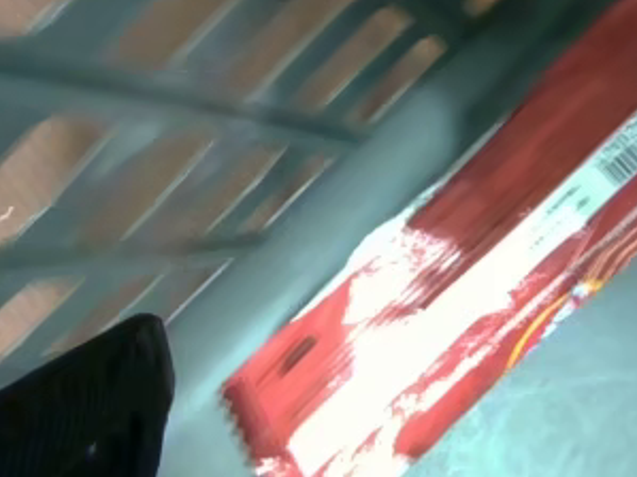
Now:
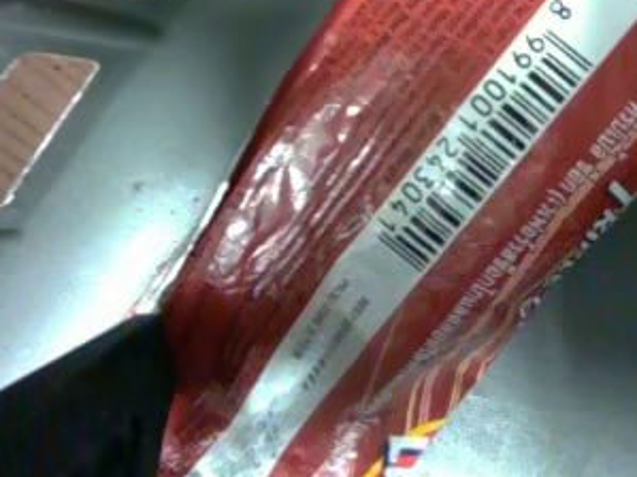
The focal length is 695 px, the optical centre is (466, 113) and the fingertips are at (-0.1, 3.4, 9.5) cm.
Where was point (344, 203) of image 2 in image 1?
[579, 147]
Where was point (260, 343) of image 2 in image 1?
[518, 210]
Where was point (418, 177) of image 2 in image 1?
[622, 135]
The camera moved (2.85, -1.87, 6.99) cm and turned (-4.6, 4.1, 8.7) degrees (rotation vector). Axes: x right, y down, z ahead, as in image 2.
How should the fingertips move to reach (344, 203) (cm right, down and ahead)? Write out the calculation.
Same point in image 1: (579, 147)
Lens distortion: small
With the camera's turn undone = (579, 147) rotated by (4.6, -4.1, -8.7) degrees = (528, 78)
Disparity in x = 528 - 344 = 184 px
Pixels from centre = 528 - 466 = 62 px
Depth = (focal length · move right - pixels from centre · move ahead) / disparity = (695 · 2.85 - 62 · 6.99) / 184 = (1980.75 - 433.38) / 184 = 1547.37 / 184 = 8.4 cm
Right of the camera = (x - centre x) · depth / focal length = (344 - 466) · 8.4 / 695 = -1.5 cm
Down from the camera = (y - centre y) · depth / focal length = (203 - 113) · 8.4 / 695 = 1.1 cm
From the fingertips = (right, down, depth) - fingertips = (-1.5, 1.1, 8.4) - (-0.1, 3.4, 9.5) = (-1.4, -2.3, -1.1) cm
Would the fingertips close on that exact spot? no
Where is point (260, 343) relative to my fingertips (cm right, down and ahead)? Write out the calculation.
Same point in image 1: (518, 210)
Lens distortion: small
With the camera's turn undone = (518, 210) rotated by (4.6, -4.1, -8.7) degrees = (478, 148)
Disparity in x = 478 - 260 = 218 px
Pixels from centre = 478 - 466 = 12 px
Depth = (focal length · move right - pixels from centre · move ahead) / disparity = (695 · 2.85 - 12 · 6.99) / 218 = (1980.75 - 83.88) / 218 = 1896.87 / 218 = 8.7 cm
Right of the camera = (x - centre x) · depth / focal length = (260 - 466) · 8.7 / 695 = -2.6 cm
Down from the camera = (y - centre y) · depth / focal length = (343 - 113) · 8.7 / 695 = 2.9 cm
From the fingertips = (right, down, depth) - fingertips = (-2.6, 2.9, 8.7) - (-0.1, 3.4, 9.5) = (-2.5, -0.5, -0.8) cm
Would the fingertips close on that exact spot? maybe
